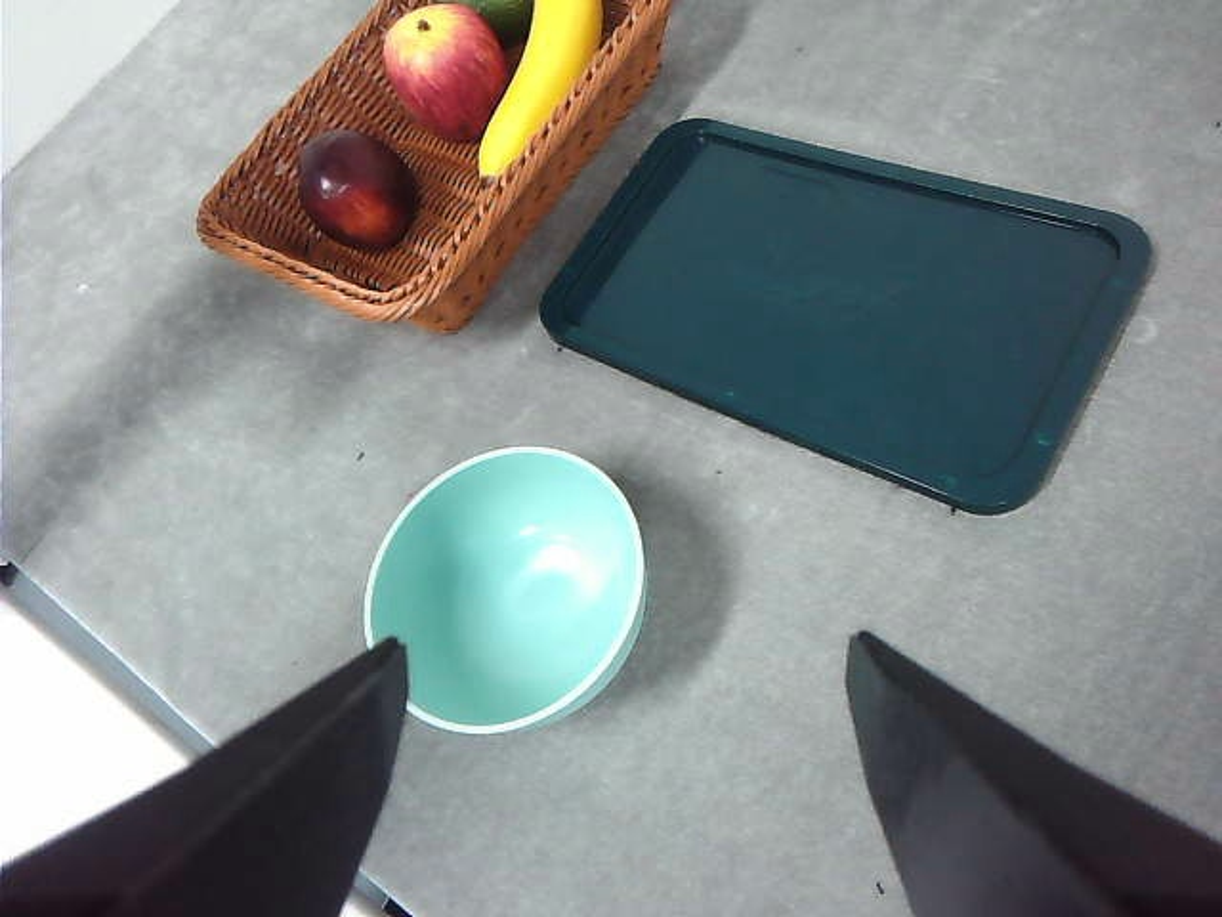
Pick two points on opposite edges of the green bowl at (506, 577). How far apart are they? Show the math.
True size ≈ 12.2 cm
Edges: (505, 449), (505, 730)
Apparent size = 730 − 449 = 281 px
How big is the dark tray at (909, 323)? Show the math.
True size ≈ 26.5 cm
Edges: (618, 194), (1090, 382)
Apparent size = √((1090 − 618)² + (382 − 194)²) = 508 px
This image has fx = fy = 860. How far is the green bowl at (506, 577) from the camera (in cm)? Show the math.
Distance = focal length × true size / apparent size = 860 × 12.2 / 281 = 37.3 cm
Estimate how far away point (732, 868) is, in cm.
32.3
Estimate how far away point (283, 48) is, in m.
0.679
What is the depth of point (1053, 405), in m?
0.366
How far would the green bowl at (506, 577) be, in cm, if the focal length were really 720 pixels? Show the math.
Distance = focal length × true size / apparent size = 720 × 12.2 / 281 = 31.3 cm
